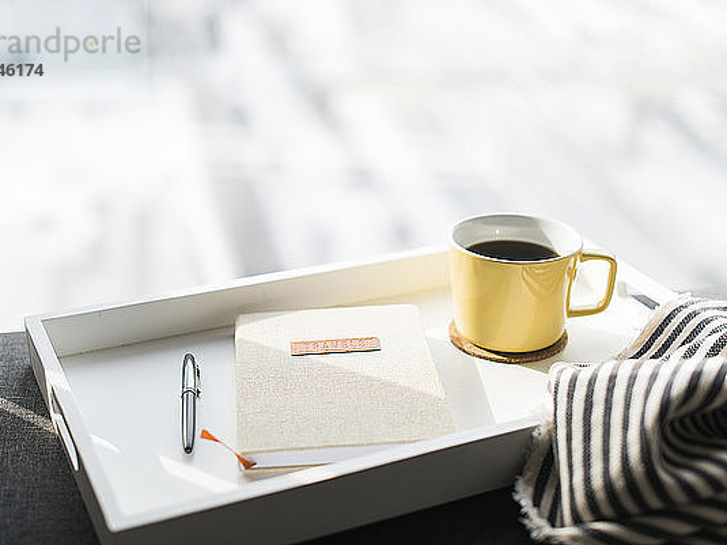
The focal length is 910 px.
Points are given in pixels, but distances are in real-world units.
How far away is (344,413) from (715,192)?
1.38 metres

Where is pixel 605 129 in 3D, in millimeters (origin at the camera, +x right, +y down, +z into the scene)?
(546, -322, 2067)

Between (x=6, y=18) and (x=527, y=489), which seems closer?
(x=527, y=489)

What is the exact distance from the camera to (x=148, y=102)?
211 cm

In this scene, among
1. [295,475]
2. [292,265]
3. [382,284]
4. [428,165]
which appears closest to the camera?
[295,475]

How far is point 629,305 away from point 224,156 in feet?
3.87

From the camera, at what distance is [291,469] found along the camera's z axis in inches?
25.2

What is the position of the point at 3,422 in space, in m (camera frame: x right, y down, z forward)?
(-0.29, 0.12, 0.72)

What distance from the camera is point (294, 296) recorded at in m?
0.85

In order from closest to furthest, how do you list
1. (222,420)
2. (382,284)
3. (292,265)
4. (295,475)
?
1. (295,475)
2. (222,420)
3. (382,284)
4. (292,265)

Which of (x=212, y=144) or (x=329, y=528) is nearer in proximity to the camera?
(x=329, y=528)

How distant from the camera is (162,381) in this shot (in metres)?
0.75

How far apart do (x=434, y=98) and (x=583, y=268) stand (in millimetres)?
1340

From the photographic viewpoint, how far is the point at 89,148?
1889 millimetres

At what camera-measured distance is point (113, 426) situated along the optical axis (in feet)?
2.26

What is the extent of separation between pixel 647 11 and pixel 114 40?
153 centimetres

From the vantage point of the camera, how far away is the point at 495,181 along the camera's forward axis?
1820 millimetres

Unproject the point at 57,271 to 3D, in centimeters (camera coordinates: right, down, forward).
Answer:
(-49, 0, 145)

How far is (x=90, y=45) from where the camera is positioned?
7.39ft

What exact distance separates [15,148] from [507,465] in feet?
4.92

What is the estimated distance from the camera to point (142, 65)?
2260mm

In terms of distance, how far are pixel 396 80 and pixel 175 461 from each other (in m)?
1.78
